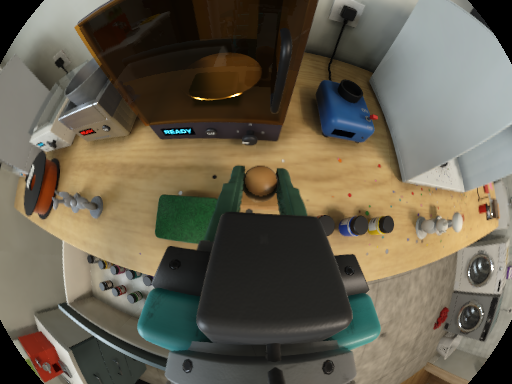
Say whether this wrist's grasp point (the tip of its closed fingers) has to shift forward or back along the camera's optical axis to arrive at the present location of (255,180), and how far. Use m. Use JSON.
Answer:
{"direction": "back", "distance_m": 0.031}

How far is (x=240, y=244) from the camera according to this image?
4.0 centimetres

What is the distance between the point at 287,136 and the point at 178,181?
20.5cm

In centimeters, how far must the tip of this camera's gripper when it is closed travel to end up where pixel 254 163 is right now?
11.5

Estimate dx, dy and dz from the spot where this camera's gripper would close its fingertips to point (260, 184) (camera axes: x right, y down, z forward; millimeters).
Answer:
(-1, 11, -31)

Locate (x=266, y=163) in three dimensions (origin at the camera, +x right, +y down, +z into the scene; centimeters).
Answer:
(1.7, -4.7, 28.0)

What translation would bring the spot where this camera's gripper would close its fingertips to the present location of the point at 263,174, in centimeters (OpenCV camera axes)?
(0.2, 0.3, -3.0)

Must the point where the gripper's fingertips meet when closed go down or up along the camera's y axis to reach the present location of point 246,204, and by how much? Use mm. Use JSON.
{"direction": "down", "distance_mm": 31}

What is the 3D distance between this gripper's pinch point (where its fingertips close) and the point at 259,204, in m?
0.039

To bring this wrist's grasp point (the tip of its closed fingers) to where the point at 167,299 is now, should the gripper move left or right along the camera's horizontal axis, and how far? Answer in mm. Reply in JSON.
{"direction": "left", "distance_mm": 32}

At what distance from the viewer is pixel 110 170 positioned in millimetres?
267

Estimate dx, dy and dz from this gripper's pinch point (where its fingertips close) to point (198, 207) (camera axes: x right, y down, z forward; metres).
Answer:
(-0.083, 0.038, 0.058)

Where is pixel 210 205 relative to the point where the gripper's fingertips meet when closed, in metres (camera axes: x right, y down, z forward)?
(-0.066, 0.035, 0.059)

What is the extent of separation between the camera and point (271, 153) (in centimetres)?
28.5

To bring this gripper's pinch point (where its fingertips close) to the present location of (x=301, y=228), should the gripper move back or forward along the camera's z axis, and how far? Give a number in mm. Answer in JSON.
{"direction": "back", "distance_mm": 122}

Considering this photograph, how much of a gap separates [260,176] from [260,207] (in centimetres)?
6.3

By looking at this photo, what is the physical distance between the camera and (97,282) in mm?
363

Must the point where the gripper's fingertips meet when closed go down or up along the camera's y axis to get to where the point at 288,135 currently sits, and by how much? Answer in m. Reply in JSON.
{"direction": "up", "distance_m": 0.085}

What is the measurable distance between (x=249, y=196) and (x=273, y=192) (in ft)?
0.067
